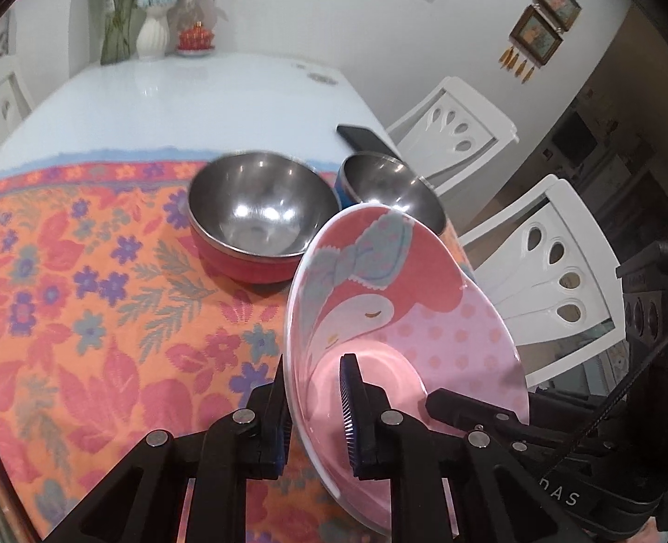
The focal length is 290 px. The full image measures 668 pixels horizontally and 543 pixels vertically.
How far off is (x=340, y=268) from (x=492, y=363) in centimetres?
10.9

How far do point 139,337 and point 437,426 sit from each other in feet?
0.69

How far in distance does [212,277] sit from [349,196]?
13.2 cm

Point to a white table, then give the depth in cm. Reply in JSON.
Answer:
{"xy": [180, 105], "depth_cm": 36.3}

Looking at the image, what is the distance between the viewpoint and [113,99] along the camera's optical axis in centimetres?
33.2

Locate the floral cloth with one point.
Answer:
[64, 305]

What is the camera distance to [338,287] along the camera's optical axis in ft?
0.42

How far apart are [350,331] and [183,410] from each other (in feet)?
0.41

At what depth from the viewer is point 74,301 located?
15.6 centimetres

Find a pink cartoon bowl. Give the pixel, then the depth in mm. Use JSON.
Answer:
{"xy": [404, 332], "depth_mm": 170}

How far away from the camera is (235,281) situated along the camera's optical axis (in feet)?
0.73

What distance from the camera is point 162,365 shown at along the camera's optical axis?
16.4 cm

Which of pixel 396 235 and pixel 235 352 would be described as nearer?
pixel 396 235

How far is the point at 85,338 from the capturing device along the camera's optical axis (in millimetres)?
147

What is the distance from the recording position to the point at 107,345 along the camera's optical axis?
0.15 m

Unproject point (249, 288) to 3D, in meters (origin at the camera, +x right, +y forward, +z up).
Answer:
(-0.068, 0.224, -0.013)

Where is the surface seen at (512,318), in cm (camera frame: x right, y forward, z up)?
(36.6, 49.4, -8.9)

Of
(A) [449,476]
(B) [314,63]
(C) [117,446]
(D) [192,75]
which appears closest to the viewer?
(A) [449,476]

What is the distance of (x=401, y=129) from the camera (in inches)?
32.12

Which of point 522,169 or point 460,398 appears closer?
point 460,398
